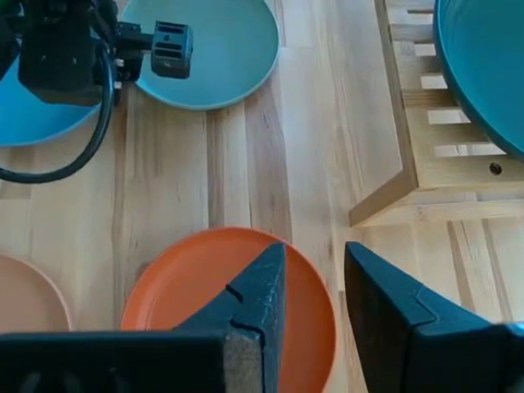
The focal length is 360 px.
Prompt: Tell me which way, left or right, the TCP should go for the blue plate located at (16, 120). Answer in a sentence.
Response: Relative to the end effector, the blue plate located at (16, 120) falls on the left.

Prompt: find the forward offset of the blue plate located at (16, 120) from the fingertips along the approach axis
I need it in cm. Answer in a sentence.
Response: Moving straight along its axis, the tool tip reaches the level of the blue plate located at (16, 120) after 28.3 centimeters.

